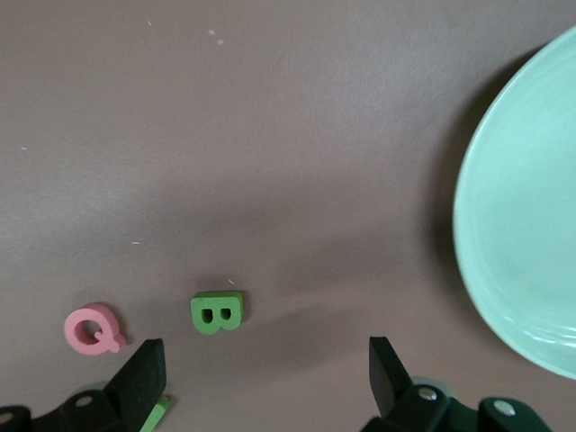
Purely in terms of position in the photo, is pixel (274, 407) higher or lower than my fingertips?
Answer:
In the photo, pixel (274, 407) appears lower than the fingertips.
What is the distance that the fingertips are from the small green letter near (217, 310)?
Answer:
From the fingertips, the distance to the small green letter near (217, 310) comes to 6.3 centimeters.
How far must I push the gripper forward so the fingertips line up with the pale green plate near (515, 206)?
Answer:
In the pointing direction, the distance still to close between the jaws and the pale green plate near (515, 206) is 4.2 centimeters.
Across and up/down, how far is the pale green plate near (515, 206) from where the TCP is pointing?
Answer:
Along its own axes, the gripper should go toward the pale green plate near (515, 206) by 14.1 centimeters to the right and 6.1 centimeters up.
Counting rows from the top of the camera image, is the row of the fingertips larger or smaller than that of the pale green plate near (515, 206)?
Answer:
The row number is larger for the fingertips.
